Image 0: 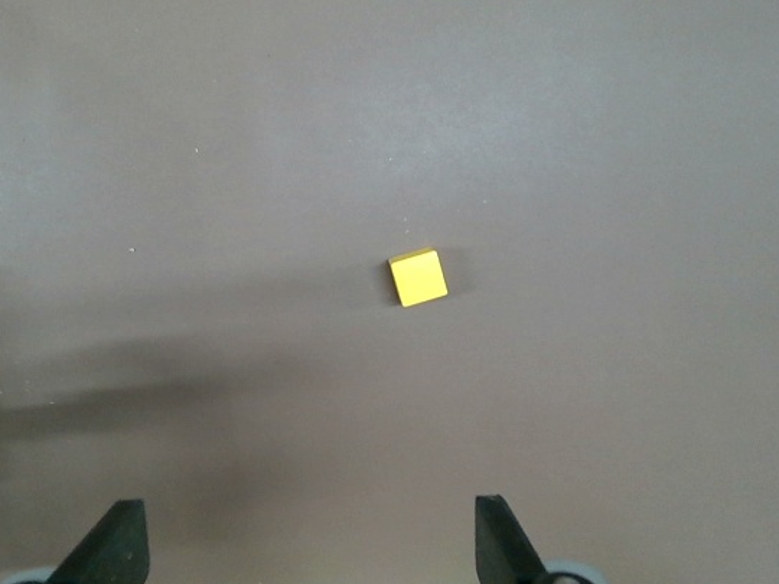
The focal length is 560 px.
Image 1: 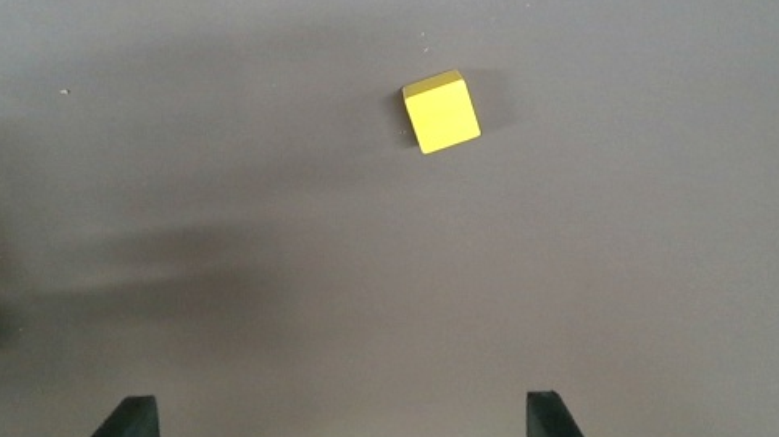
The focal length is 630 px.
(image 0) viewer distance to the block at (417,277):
23.4 inches
